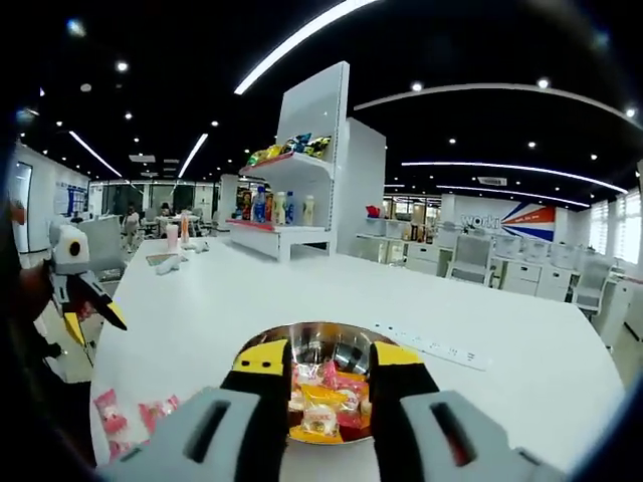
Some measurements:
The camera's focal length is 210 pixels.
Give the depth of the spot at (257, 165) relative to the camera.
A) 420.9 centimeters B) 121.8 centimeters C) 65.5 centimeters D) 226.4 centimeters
B) 121.8 centimeters
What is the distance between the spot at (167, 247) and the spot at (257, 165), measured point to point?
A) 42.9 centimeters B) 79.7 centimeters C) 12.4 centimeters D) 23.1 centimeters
B) 79.7 centimeters
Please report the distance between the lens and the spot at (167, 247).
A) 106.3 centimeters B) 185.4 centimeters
A) 106.3 centimeters
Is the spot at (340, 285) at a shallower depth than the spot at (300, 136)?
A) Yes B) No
A) Yes
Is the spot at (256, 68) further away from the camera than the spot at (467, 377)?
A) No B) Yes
B) Yes
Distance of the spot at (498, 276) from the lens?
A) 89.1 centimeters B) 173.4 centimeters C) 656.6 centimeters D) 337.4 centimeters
B) 173.4 centimeters
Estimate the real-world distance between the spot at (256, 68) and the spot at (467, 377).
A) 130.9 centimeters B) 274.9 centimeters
B) 274.9 centimeters
